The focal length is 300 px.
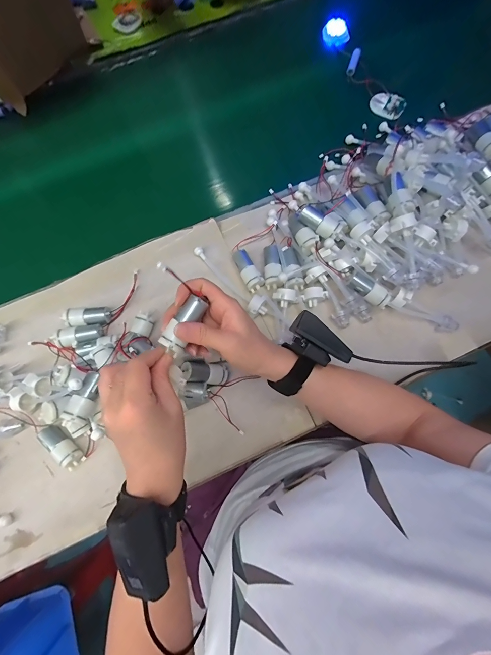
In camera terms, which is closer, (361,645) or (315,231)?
(361,645)

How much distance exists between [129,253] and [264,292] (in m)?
0.213

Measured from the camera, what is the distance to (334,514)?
222mm

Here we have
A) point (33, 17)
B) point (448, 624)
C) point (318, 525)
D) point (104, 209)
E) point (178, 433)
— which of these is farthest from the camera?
point (104, 209)

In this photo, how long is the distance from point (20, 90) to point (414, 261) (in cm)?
71.9

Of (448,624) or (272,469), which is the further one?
(272,469)

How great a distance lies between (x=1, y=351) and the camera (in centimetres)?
44.1

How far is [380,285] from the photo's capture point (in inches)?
15.89

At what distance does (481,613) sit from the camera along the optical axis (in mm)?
153

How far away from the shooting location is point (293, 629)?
0.172 m

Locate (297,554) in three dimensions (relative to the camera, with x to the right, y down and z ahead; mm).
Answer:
(35, 154, 205)

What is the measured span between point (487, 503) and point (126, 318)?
1.417ft

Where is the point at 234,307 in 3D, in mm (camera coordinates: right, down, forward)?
(-11, -21, 310)

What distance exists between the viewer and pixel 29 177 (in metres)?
0.791

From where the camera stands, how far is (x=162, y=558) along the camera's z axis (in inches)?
8.95

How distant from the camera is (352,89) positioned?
0.557 m

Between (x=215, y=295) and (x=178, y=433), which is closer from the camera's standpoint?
(x=178, y=433)

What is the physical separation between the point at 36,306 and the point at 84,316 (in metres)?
0.094

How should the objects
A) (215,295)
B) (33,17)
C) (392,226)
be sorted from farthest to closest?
1. (33,17)
2. (392,226)
3. (215,295)

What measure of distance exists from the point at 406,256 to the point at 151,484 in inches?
15.79

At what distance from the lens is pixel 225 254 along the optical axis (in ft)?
1.523

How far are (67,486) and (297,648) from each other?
345mm

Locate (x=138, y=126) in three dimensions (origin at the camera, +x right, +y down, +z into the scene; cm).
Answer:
(-28.6, -53.7, 81.2)
